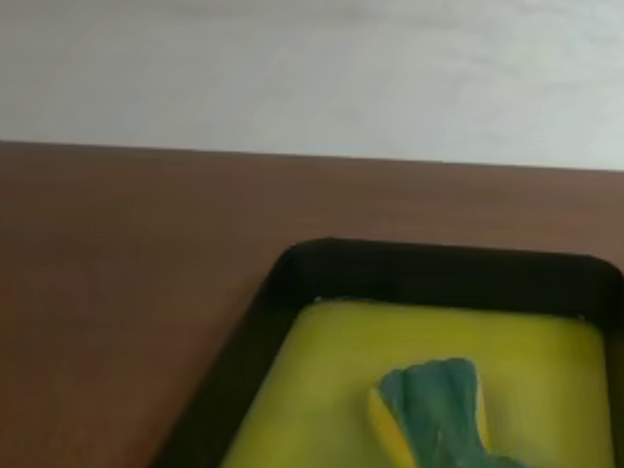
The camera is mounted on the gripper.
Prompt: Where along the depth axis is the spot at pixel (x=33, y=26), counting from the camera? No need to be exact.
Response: 0.68m

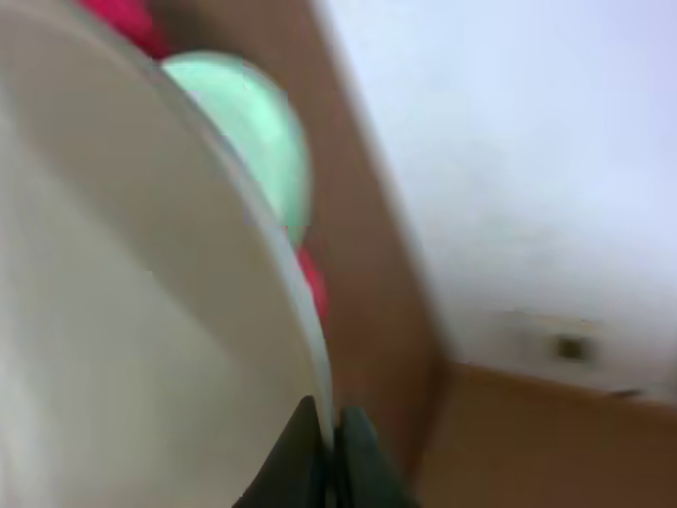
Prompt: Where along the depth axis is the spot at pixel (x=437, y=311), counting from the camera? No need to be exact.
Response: 0.85m

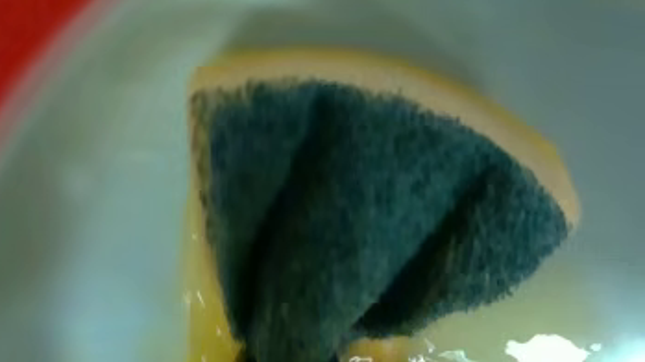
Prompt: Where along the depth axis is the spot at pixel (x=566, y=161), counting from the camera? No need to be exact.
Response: 0.11m

